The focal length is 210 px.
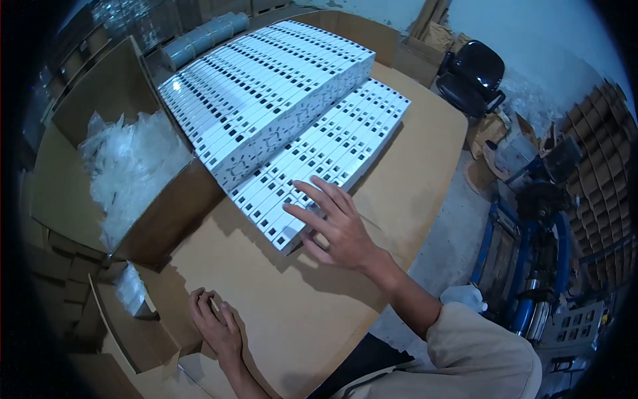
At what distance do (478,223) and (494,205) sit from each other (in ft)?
0.964

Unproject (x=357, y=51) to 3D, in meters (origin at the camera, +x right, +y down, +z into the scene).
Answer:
(0.067, -0.368, 0.469)

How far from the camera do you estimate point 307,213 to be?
0.284 meters

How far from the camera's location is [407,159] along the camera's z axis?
0.554 m

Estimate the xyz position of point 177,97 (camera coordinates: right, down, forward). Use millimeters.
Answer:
(-345, -196, 326)

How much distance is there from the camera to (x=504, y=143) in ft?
4.129

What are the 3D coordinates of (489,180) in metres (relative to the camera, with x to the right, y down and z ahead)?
(1.398, -0.053, 1.427)

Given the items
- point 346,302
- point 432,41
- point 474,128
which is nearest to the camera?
point 346,302

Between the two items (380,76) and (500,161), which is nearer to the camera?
(380,76)

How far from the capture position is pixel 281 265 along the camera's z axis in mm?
381

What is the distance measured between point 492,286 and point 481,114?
1.461 m

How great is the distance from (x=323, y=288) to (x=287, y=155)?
276 millimetres

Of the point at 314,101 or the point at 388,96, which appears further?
the point at 388,96

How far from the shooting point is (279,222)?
33.9 centimetres

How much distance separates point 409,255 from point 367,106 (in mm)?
381

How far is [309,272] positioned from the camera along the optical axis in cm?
38.3

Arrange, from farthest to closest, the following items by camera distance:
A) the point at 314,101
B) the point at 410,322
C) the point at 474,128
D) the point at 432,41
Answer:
1. the point at 432,41
2. the point at 474,128
3. the point at 314,101
4. the point at 410,322

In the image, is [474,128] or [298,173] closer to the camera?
[298,173]

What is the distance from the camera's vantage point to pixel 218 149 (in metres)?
0.287

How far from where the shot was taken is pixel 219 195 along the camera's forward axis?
417 mm

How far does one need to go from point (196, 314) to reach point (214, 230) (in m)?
0.191

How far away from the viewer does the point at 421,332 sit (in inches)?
11.47

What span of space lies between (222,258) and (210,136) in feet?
0.810
